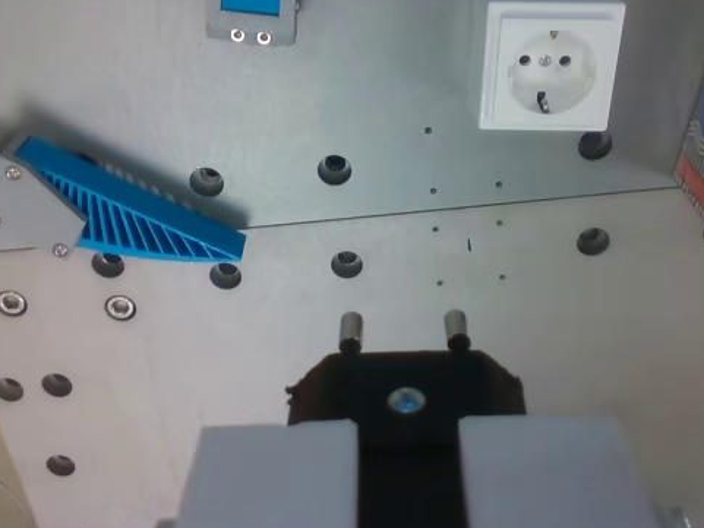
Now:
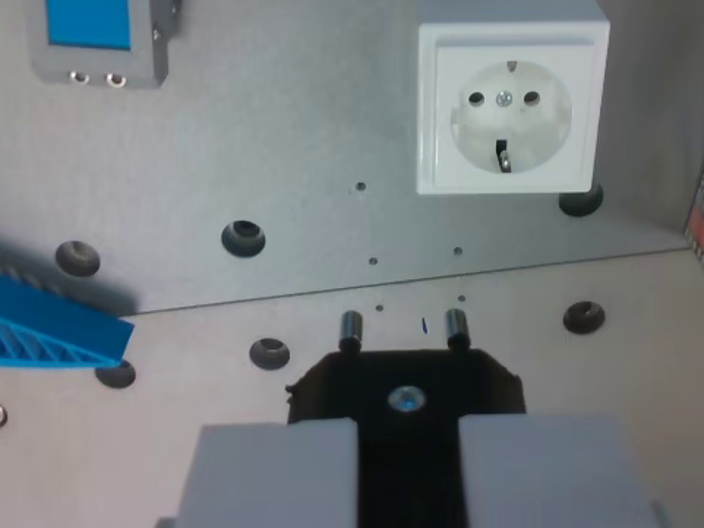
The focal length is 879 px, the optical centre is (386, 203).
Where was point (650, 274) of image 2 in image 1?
[646, 207]
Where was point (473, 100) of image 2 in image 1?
[522, 61]
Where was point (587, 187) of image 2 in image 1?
[604, 129]
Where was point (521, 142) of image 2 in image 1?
[556, 93]
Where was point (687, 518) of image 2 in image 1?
[669, 415]
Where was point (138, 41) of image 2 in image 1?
[285, 10]
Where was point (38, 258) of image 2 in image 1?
[176, 180]
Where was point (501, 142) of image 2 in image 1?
[541, 93]
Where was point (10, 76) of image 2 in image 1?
[172, 36]
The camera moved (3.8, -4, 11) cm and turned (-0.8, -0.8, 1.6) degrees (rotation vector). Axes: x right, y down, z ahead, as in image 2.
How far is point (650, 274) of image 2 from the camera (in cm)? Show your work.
Match in image 1: (646, 207)
Lens distortion: small
Without the rotation = (646, 207) rotated by (0.8, 0.8, -1.6) degrees = (659, 187)
Shift in y = 187 - 274 = -87 px
Pixels from centre = 187 - 203 = -16 px
Depth = (focal length * move down - pixels from centre * move ahead) / shift = (879 * (-4) - (-16) * 11) / (-87) = (-3516 - (-176)) / (-87) = -3340 / (-87) = 38.4 cm
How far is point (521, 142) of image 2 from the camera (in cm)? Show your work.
Match in image 1: (556, 93)
Lens distortion: small
Without the rotation = (556, 93) rotated by (0.8, 0.8, -1.6) degrees = (566, 75)
Shift in y = 75 - 142 = -67 px
Pixels from centre = 75 - 203 = -128 px
Depth = (focal length * move down - pixels from centre * move ahead) / shift = (879 * (-4) - (-128) * 11) / (-67) = (-3516 - (-1408)) / (-67) = -2108 / (-67) = 31.5 cm
